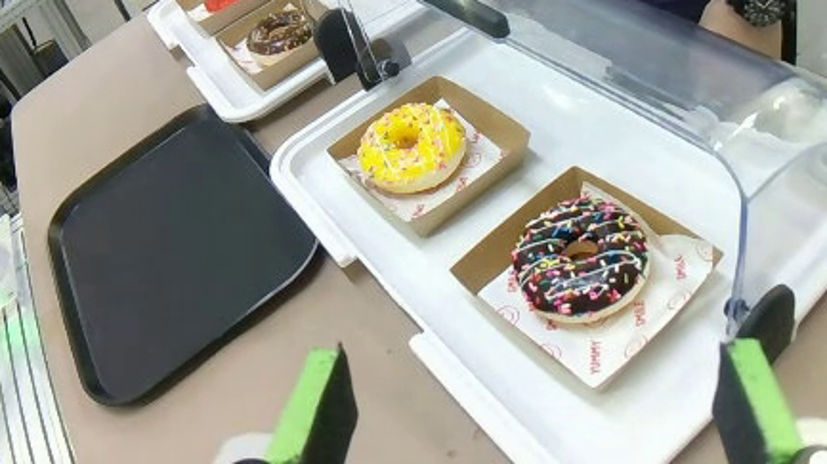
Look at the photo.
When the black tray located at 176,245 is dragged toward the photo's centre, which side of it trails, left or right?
left
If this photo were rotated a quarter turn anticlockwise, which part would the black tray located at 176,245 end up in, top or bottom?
bottom
